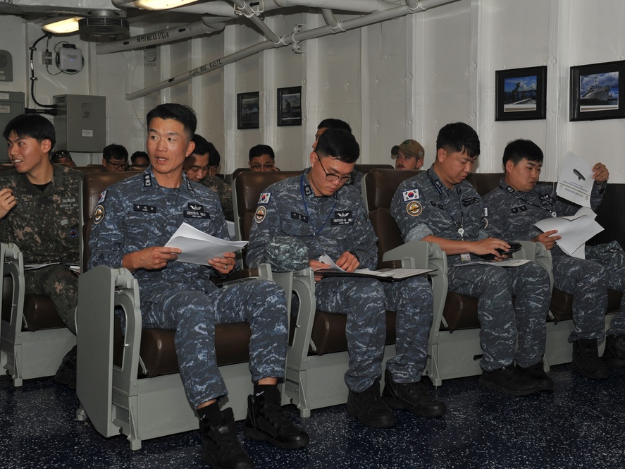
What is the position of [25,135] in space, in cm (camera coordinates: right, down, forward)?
(-143, -49, 364)

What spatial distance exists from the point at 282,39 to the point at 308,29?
0.37m

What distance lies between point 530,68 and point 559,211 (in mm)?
1303

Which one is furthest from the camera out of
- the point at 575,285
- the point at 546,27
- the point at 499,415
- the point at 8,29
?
the point at 8,29

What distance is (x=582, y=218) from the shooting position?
4.01m

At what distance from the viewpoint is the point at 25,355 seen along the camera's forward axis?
11.7 feet

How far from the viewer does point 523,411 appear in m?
3.25

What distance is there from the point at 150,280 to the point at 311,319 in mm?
686

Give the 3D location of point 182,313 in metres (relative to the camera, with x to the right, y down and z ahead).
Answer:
(-0.47, 0.28, 2.60)

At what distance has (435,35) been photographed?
597cm

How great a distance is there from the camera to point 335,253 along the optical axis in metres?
3.34

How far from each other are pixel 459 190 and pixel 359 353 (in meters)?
1.30

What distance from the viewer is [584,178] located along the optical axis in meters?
4.23

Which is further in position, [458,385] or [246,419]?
[458,385]

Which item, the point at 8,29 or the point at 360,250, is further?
the point at 8,29

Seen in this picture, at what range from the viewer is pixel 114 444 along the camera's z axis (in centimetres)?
277

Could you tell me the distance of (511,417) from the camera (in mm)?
3154

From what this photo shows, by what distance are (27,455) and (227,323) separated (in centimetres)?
85

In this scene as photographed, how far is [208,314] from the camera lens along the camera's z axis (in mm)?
2636

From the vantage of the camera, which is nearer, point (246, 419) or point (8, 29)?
point (246, 419)

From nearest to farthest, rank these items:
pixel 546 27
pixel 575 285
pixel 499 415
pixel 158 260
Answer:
pixel 158 260 < pixel 499 415 < pixel 575 285 < pixel 546 27

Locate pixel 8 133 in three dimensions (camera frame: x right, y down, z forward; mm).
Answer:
(-1539, -511, 3694)

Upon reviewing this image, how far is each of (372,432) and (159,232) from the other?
119 centimetres
